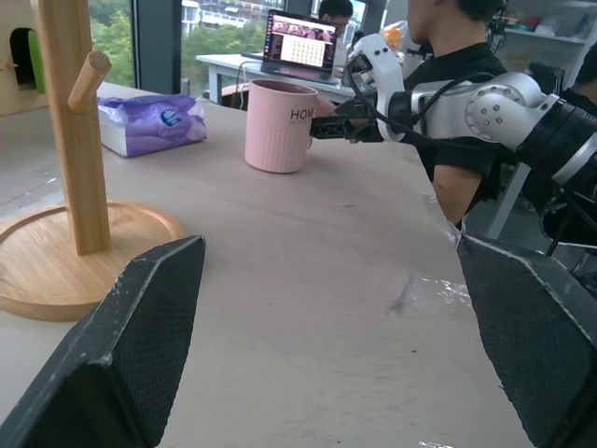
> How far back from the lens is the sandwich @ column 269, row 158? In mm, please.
Not found
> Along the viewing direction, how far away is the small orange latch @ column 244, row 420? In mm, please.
Not visible
